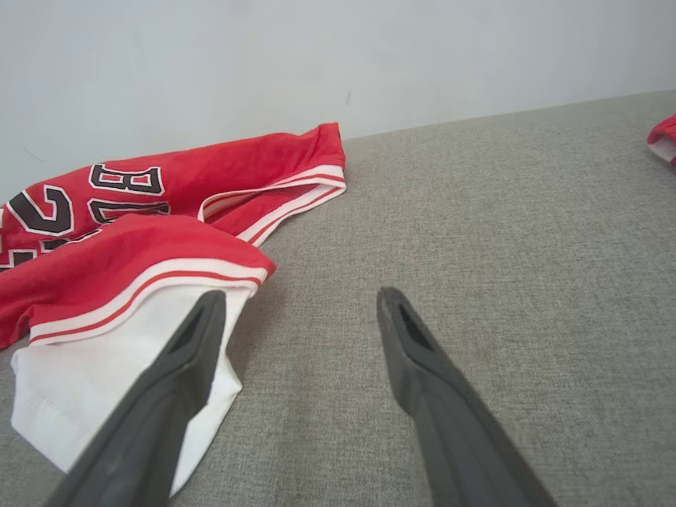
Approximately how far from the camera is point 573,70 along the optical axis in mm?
493

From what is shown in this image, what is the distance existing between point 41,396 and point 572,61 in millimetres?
612

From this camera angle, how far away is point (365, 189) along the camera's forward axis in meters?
0.286

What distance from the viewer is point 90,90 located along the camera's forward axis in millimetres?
581

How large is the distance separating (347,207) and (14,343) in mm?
235

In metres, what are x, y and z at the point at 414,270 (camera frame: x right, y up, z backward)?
(0.041, -0.009, -0.206)

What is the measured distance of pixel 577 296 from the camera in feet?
0.569

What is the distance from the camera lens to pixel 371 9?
49.1cm

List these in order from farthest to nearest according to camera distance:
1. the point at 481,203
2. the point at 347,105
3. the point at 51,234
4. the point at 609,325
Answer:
1. the point at 347,105
2. the point at 51,234
3. the point at 481,203
4. the point at 609,325

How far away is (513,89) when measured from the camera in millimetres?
514

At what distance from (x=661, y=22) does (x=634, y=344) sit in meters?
0.491

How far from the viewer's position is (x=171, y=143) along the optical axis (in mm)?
607

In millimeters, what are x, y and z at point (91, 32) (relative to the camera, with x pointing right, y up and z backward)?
(-350, 314, -539)

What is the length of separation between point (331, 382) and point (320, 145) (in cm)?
19.0

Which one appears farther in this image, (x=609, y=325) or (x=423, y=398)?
(x=609, y=325)

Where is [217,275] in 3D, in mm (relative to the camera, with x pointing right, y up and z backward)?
(-58, -10, -178)

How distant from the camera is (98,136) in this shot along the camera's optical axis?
24.35 inches

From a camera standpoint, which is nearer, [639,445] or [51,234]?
[639,445]

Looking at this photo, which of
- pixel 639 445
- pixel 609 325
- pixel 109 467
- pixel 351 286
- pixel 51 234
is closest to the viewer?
pixel 109 467

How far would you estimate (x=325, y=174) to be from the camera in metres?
0.285

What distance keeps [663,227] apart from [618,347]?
0.282 feet

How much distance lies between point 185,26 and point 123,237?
17.33 inches
